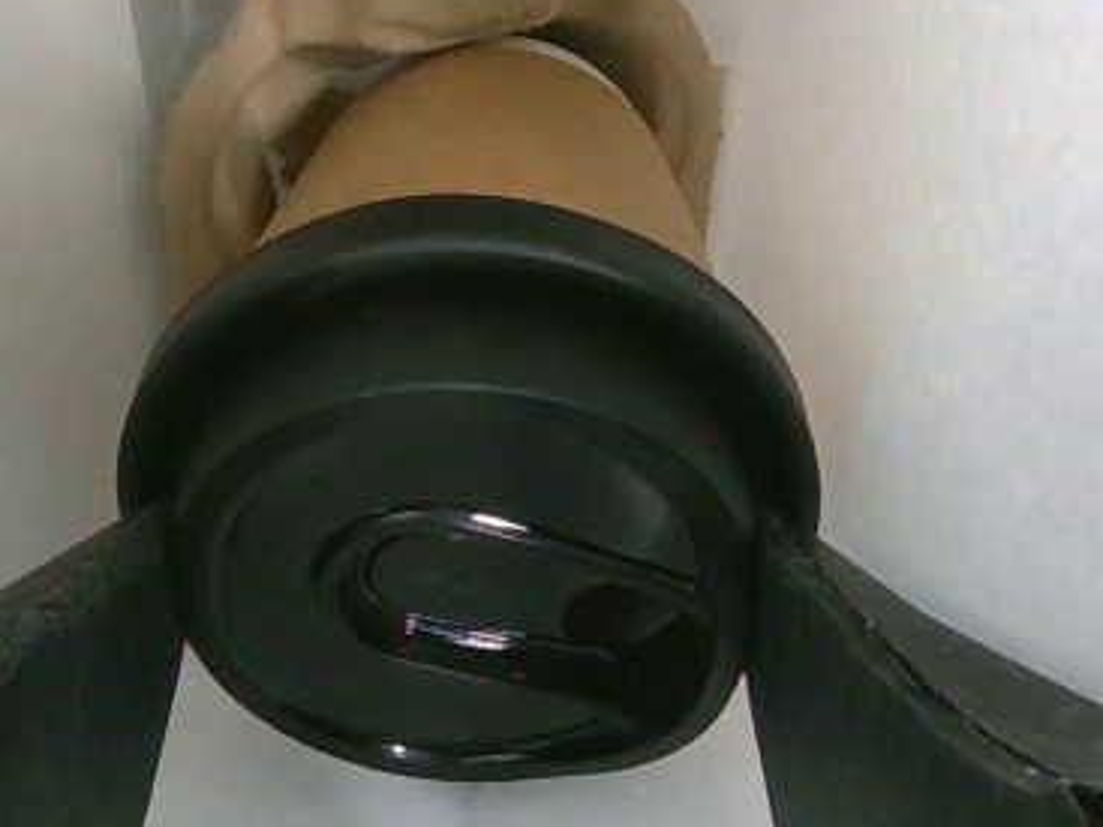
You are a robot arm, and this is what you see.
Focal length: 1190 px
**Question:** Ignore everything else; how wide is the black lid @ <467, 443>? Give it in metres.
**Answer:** 0.075 metres or so.

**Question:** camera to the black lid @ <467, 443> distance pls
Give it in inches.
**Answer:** 4.9 inches.

